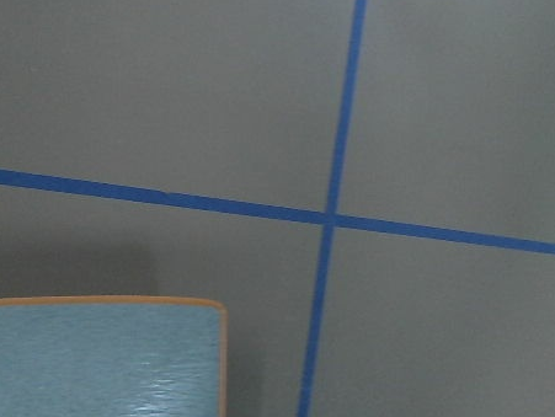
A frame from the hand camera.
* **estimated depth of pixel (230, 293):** 0.44 metres
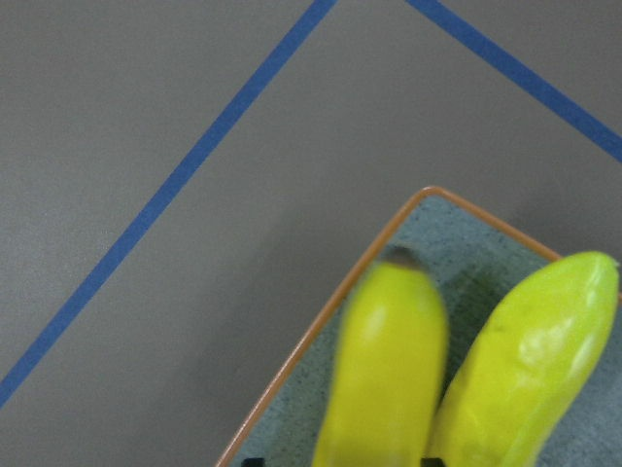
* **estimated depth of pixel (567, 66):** 0.23 metres
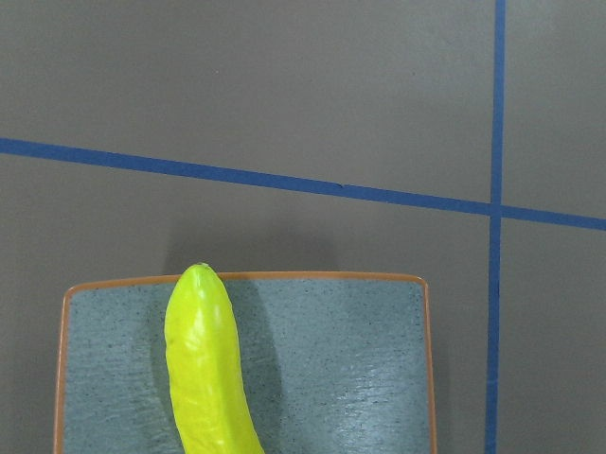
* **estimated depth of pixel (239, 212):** 0.32 metres
